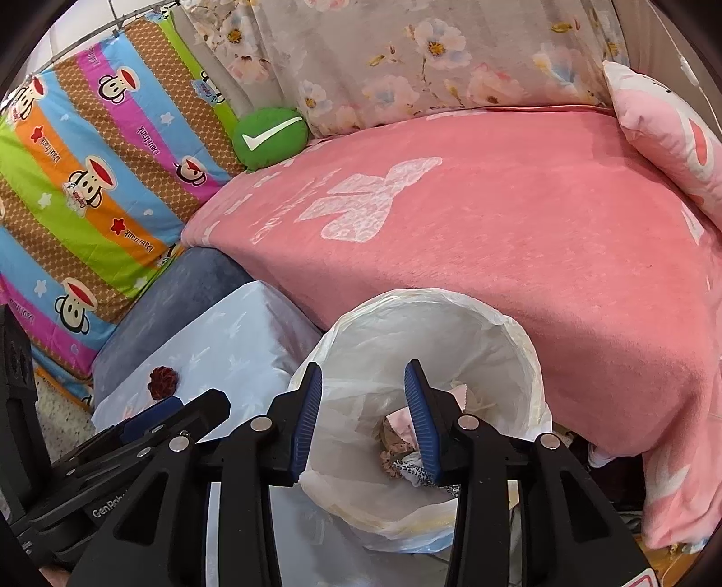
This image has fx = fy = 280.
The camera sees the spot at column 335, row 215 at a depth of 45.8 cm.
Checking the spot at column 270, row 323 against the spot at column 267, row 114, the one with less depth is the spot at column 270, row 323.
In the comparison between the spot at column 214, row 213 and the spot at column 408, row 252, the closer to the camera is the spot at column 408, row 252.
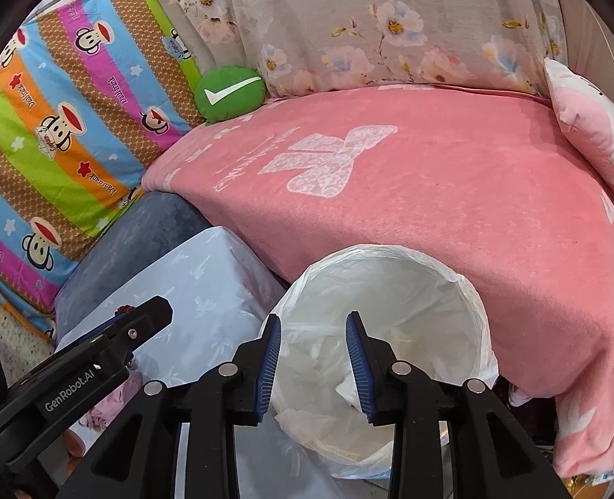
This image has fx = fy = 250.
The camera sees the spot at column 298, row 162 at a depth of 48.0 cm.
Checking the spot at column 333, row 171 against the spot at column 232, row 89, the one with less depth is the spot at column 333, row 171.
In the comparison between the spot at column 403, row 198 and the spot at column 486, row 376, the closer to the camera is the spot at column 486, row 376.
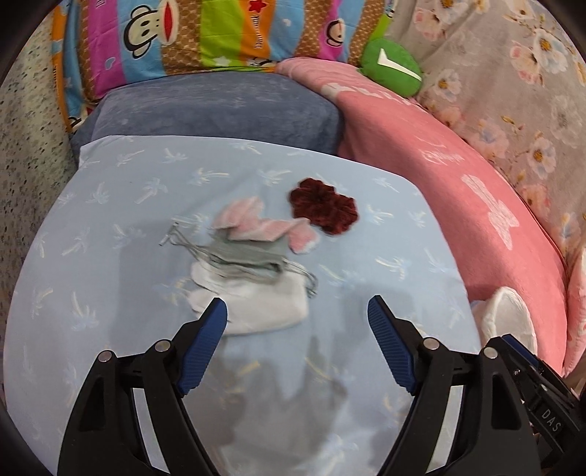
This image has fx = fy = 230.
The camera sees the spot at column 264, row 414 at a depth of 14.3 cm.
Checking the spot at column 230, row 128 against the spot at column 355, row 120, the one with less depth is the spot at column 230, row 128.
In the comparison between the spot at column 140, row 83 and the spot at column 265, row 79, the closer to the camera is the spot at column 140, row 83.
